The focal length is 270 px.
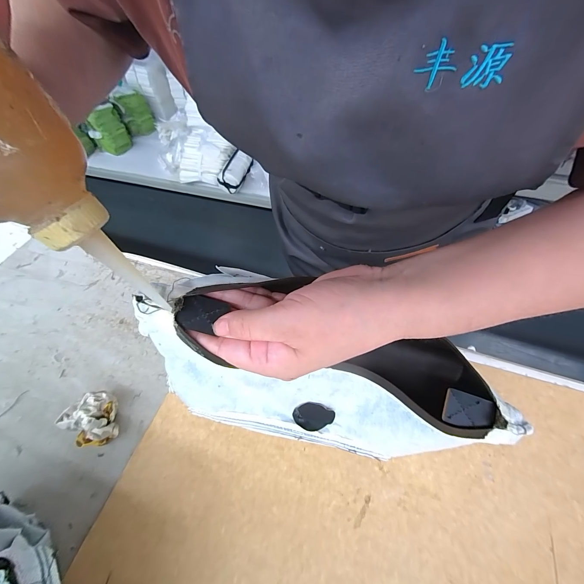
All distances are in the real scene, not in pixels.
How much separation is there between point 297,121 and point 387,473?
0.342m

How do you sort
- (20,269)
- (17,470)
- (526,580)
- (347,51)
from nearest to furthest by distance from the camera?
(347,51), (526,580), (17,470), (20,269)

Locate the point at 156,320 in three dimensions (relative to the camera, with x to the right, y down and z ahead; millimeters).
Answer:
(-93, 20, 187)

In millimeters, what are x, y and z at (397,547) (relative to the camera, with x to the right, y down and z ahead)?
(101, 245, 262)

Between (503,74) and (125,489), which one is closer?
(503,74)

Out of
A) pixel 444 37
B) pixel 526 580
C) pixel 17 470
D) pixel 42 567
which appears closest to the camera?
pixel 444 37

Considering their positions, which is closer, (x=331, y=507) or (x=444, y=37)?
(x=444, y=37)

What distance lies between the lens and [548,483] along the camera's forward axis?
0.938 feet

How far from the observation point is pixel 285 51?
0.156 m

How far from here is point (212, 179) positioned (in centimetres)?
143.4

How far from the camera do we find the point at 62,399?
0.347 m

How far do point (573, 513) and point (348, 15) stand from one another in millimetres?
460

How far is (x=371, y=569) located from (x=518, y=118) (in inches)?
14.41

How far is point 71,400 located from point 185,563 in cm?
23.2

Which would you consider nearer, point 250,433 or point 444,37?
point 444,37

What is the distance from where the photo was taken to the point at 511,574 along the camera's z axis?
0.251 metres

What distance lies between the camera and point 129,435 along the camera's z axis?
32.1 cm

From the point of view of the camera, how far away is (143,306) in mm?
178

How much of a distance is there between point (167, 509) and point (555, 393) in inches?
18.07

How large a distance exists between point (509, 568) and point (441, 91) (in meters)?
0.395

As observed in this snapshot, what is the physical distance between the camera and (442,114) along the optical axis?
0.141 metres

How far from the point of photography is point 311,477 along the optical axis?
29.4 centimetres

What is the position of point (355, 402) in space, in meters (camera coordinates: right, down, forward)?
(0.056, 0.098, 0.243)
